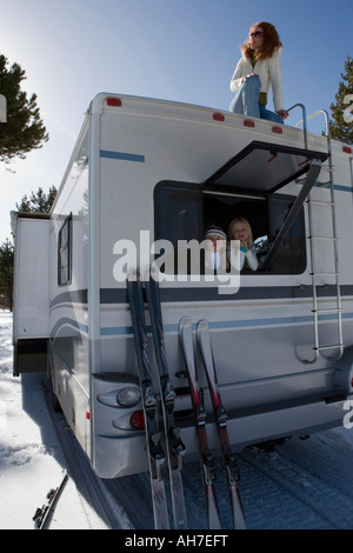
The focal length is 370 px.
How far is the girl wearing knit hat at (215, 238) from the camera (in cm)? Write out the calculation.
Edge pixels: (213, 224), (216, 271)
Actual size ≈ 35.4 cm
Size in the image = √((216 − 213)² + (271 − 224)²) = 47 px
Distance = focal length × actual size / size in the image = 370 × 35.4 / 47 = 278.7 cm
